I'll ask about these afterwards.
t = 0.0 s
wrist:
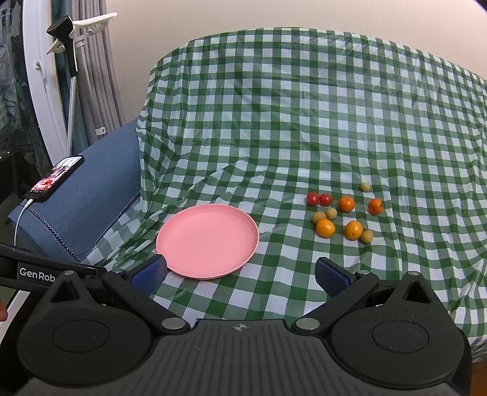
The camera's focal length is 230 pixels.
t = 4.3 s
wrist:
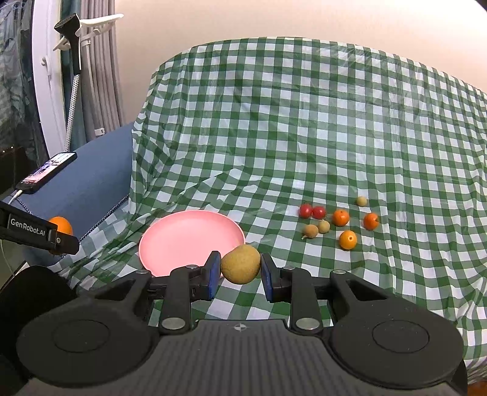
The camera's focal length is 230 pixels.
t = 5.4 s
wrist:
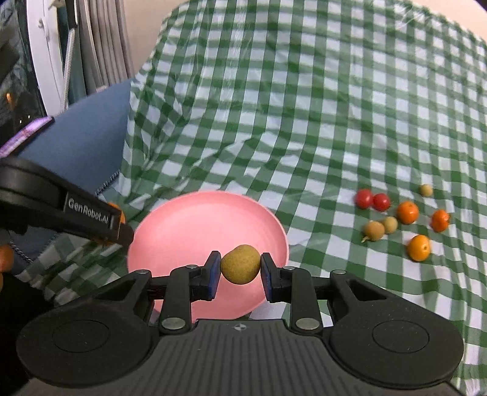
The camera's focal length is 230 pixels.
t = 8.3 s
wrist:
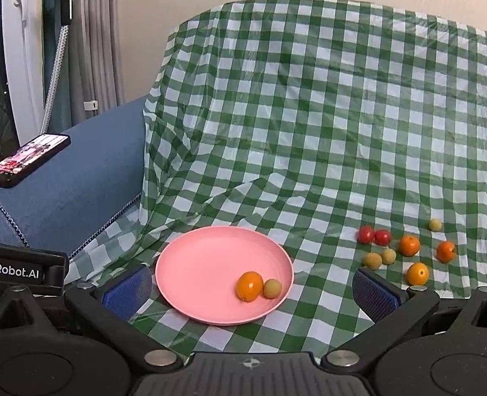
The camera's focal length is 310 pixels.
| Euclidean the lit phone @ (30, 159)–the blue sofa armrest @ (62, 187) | 0.075 m |
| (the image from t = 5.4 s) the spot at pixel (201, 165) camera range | 0.418 m |
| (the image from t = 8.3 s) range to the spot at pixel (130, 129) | 0.570 m |
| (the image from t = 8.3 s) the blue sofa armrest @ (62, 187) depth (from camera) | 0.404 m |
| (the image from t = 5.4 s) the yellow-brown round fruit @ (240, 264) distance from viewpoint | 0.134 m |
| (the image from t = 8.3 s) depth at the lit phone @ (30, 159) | 0.394 m |
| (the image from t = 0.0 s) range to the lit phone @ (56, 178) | 0.350 m |
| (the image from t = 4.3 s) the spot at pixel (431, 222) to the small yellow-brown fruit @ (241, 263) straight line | 0.577 m |
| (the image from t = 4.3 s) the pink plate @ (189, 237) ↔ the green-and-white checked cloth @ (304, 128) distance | 0.463 m |
